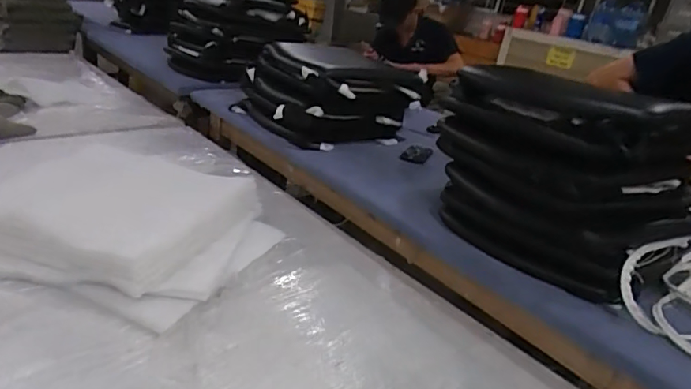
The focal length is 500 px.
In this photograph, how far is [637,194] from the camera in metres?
1.10

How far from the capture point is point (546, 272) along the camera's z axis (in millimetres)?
1097

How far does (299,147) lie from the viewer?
162.5 cm

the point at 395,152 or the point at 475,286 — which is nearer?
the point at 475,286

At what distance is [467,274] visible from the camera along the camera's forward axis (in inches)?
48.00

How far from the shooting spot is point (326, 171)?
4.952 ft

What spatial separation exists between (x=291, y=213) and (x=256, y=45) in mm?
1058

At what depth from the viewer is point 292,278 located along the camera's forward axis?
118.0 cm

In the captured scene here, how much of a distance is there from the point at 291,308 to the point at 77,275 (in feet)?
1.50

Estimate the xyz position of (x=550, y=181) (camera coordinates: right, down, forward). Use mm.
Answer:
(414, -27, 1079)

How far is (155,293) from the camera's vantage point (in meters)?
0.98

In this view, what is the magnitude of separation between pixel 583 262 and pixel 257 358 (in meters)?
0.67

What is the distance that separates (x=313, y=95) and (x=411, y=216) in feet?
1.73

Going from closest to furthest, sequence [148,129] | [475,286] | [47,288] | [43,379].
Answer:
[43,379] < [47,288] < [475,286] < [148,129]

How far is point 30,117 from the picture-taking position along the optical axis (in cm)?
180.1

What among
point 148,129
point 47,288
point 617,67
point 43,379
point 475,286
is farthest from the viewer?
point 148,129

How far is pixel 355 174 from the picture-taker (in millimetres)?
1494

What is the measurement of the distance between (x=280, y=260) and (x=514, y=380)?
57.0 cm

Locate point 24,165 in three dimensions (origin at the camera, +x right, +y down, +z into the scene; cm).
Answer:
(-102.7, -9.4, 148.5)

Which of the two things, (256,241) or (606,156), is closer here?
(606,156)

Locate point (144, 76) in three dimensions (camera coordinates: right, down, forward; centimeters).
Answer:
(-108.3, -63.9, 257.4)

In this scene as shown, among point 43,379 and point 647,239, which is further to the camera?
point 647,239

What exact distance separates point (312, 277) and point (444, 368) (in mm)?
368
